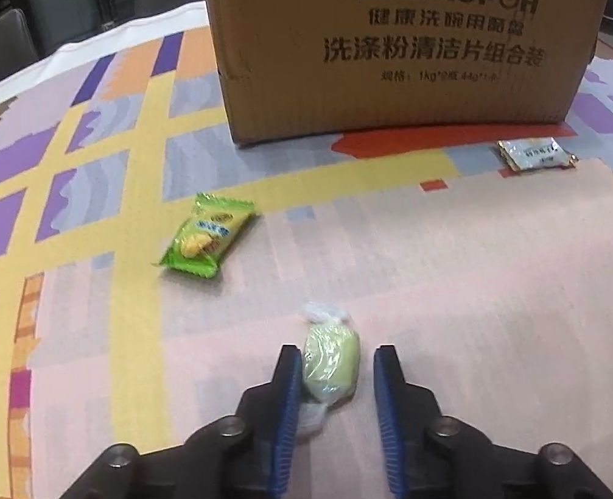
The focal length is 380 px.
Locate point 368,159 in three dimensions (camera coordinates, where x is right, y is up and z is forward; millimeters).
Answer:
(33, 49, 196)

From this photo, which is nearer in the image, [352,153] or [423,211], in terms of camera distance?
[423,211]

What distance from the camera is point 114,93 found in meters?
0.288

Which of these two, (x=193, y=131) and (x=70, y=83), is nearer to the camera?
(x=193, y=131)

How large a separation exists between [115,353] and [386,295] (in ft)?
0.374

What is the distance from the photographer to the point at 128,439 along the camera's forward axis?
0.113 m

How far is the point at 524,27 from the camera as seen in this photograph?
155 mm

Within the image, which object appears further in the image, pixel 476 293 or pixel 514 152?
pixel 514 152

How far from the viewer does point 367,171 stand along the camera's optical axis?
191 mm

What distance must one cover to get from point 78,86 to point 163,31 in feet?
0.478

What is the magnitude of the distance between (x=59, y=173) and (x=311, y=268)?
0.197m

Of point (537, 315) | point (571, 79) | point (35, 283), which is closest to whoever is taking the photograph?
point (537, 315)

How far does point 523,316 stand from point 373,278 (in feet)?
0.215

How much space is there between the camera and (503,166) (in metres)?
0.190

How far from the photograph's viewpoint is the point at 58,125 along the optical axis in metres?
0.269

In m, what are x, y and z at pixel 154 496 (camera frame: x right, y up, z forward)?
(-0.035, -0.053, 0.064)

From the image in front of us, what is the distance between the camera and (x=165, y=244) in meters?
0.169

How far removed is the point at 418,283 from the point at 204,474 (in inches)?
4.41

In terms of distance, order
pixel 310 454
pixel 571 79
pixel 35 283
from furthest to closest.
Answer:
pixel 571 79, pixel 35 283, pixel 310 454

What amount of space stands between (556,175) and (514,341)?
0.400ft

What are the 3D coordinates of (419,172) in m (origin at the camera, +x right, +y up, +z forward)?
(0.059, 0.041, 0.189)

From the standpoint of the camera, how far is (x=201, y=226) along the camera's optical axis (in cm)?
15.7

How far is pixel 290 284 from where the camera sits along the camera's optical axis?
0.497 ft
